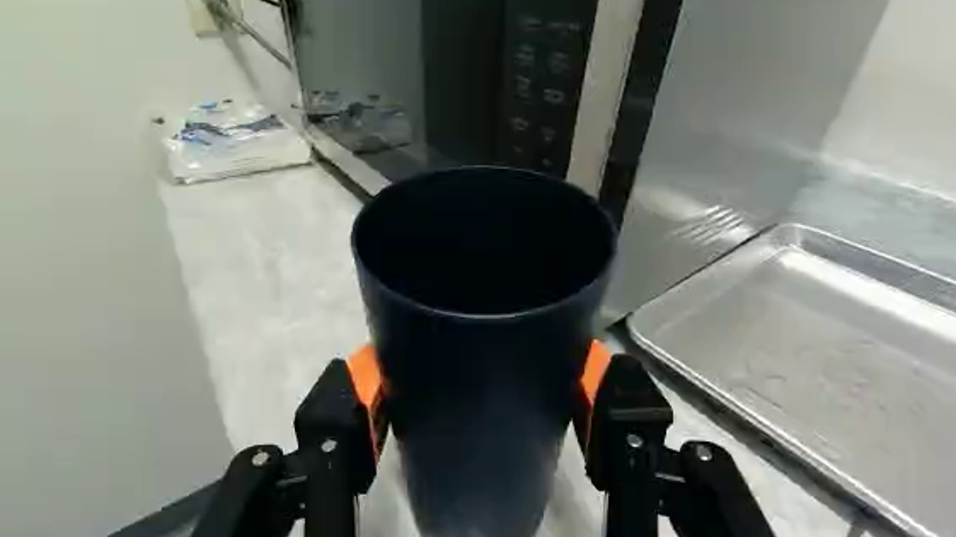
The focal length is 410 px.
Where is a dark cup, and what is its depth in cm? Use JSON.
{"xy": [483, 263], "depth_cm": 16.6}
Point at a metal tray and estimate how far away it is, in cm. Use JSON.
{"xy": [864, 360], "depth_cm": 32.1}
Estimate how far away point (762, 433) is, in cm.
24.6
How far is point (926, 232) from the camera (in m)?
0.397
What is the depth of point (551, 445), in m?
0.138
